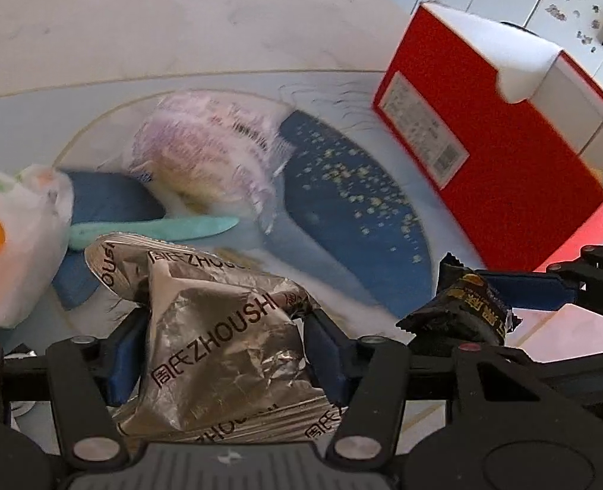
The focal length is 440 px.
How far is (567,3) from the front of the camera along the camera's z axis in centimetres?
149.5

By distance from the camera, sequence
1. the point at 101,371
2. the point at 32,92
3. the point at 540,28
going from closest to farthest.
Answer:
1. the point at 101,371
2. the point at 32,92
3. the point at 540,28

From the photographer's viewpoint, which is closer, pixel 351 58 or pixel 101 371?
pixel 101 371

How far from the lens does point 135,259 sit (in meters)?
0.137

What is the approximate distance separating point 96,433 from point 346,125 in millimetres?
325

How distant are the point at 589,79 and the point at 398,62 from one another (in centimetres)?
27.7

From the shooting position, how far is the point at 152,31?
0.345m

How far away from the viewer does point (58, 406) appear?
6.5cm

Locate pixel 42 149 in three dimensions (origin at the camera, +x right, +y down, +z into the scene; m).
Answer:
(-0.155, -0.057, 0.232)

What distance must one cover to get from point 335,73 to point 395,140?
0.307ft

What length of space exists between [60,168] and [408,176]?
0.249 metres

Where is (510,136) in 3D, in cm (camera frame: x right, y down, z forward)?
(14.2, -6.8, 27.0)

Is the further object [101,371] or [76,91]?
[76,91]

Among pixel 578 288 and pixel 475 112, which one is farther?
pixel 475 112

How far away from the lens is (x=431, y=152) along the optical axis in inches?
13.16

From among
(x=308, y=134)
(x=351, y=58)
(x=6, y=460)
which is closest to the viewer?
(x=6, y=460)

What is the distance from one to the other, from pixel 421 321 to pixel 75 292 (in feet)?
0.512

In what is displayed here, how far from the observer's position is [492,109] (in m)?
0.278

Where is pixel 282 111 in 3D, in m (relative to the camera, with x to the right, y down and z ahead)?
(-0.013, -0.102, 0.333)

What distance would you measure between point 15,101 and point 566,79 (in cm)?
56.4

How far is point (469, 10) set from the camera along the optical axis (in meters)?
1.923

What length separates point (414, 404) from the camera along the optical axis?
0.223 meters

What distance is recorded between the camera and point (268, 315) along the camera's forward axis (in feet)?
0.435
